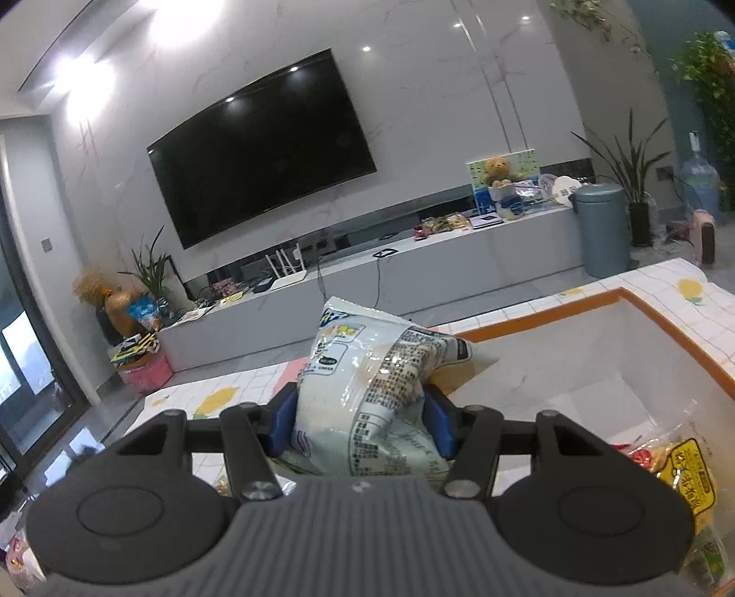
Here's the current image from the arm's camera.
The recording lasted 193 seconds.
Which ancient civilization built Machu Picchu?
The Inca civilization built Machu Picchu.
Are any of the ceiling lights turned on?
Yes, they are on.
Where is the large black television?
It is mounted on the wall above the long, low console.
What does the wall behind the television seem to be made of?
Marble or marble-look panels
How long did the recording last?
The recording lasted 193 seconds.
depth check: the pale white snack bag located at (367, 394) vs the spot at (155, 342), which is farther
spot at (155, 342)
